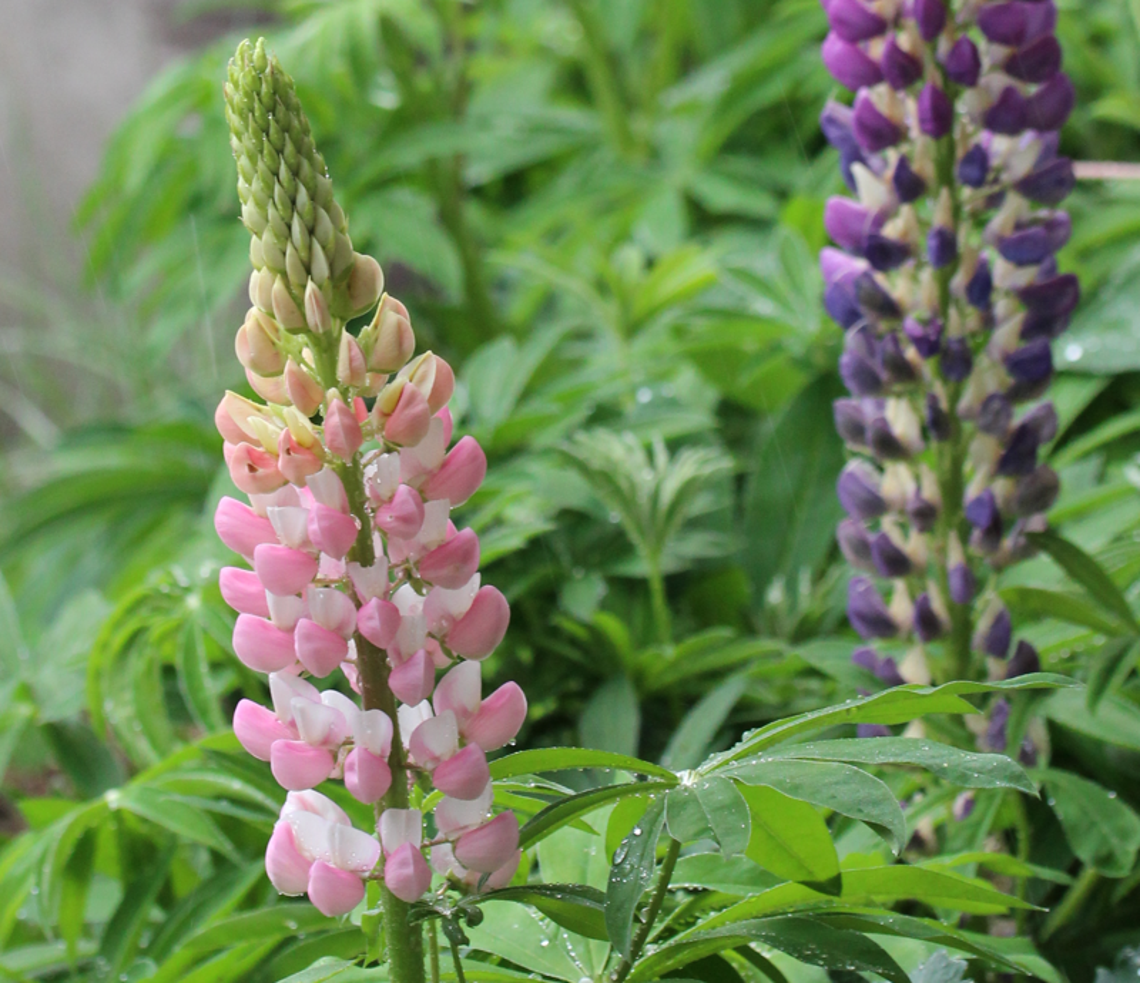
the green flower bud cluster len = 7 cm.
the pointed leaflet at x=921, y=758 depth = 44 cm.
the magenta bud at x=287, y=862 longest visible dimension = 2 cm.
width of the magenta bud at x=287, y=862 = 1 cm.
